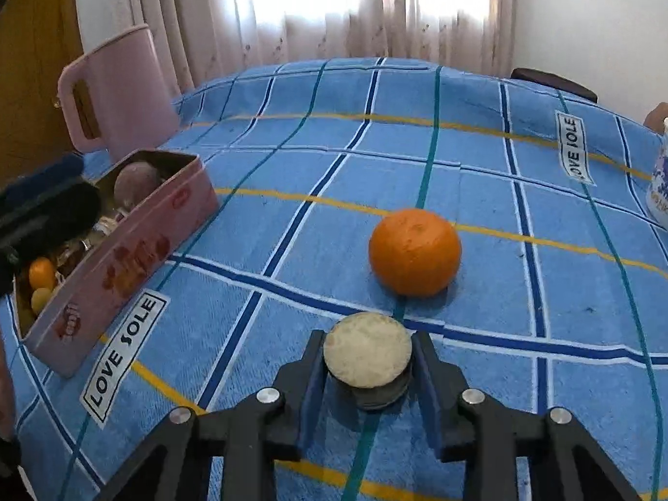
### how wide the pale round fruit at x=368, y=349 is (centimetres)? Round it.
3

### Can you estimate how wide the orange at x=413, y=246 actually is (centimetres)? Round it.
5

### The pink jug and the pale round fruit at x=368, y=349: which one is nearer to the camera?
pale round fruit

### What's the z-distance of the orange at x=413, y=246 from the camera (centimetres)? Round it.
14

